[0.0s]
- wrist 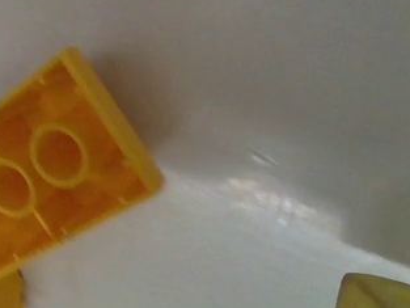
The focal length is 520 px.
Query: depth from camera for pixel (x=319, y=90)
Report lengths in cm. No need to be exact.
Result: 10 centimeters from the camera.
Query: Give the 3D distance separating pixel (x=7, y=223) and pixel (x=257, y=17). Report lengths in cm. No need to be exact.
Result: I get 7 centimeters.
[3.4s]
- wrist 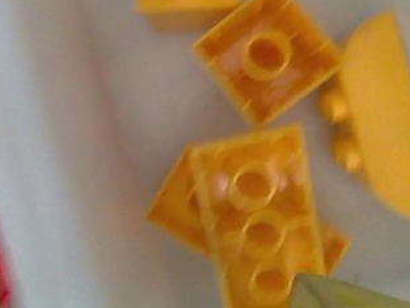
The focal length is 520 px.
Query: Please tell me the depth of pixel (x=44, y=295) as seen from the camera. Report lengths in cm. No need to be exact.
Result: 12 centimeters, roughly.
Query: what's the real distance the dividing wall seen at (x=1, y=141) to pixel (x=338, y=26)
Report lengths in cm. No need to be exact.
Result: Roughly 12 centimeters in a straight line.
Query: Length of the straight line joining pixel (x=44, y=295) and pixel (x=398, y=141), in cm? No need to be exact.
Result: Around 11 centimeters.
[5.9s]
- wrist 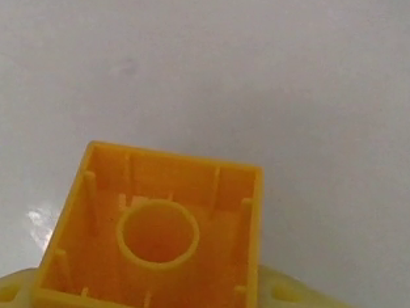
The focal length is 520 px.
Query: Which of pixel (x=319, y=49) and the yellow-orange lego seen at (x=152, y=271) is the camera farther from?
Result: The more distant is pixel (x=319, y=49).
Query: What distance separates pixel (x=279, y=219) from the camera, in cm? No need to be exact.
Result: About 13 centimeters.
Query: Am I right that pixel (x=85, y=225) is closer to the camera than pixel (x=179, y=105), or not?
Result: Yep
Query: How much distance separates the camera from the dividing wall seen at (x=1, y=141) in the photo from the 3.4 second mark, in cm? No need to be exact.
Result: The depth is 12 centimeters.
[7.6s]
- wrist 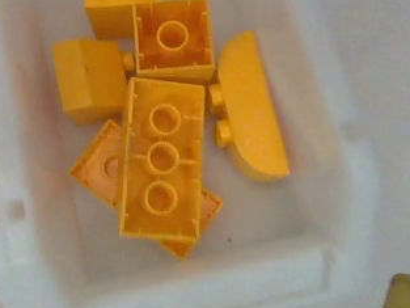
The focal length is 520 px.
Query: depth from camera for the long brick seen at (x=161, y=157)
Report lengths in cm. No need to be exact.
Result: It's 21 centimeters away.
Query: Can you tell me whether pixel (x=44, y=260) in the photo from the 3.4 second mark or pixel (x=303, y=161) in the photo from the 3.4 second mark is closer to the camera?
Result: Pixel (x=44, y=260) in the photo from the 3.4 second mark is in front.
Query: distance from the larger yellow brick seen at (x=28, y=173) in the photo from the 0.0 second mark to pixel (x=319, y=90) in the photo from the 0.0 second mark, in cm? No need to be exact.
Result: Straight line: 6 centimeters.
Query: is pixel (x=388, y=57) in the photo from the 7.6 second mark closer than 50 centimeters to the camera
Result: Yep
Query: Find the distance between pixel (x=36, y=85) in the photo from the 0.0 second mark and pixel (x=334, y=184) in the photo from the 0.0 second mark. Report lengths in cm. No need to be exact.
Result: I'd say 6 centimeters.
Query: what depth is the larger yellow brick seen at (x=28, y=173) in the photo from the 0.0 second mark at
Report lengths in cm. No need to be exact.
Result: 10 centimeters.
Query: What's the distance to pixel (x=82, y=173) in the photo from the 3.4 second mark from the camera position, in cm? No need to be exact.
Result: 13 centimeters.
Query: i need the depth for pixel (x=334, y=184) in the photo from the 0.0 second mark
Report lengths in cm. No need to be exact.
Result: I'd say 11 centimeters.
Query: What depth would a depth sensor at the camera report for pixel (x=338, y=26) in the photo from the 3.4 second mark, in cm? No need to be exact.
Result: Approximately 19 centimeters.
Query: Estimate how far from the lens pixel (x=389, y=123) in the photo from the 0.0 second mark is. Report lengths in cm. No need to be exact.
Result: About 10 centimeters.
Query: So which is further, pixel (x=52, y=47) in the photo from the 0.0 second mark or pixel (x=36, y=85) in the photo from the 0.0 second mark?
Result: Pixel (x=52, y=47) in the photo from the 0.0 second mark lies farther out.
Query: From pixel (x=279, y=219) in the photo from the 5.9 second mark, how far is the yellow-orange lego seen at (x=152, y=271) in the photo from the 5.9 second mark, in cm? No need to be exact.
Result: It comes to 6 centimeters.
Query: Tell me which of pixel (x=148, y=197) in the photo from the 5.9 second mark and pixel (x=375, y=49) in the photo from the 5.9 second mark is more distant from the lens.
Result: Pixel (x=375, y=49) in the photo from the 5.9 second mark is further away.
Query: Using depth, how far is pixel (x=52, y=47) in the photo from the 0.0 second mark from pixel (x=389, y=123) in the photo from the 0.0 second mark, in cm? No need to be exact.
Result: Just about 7 centimeters.
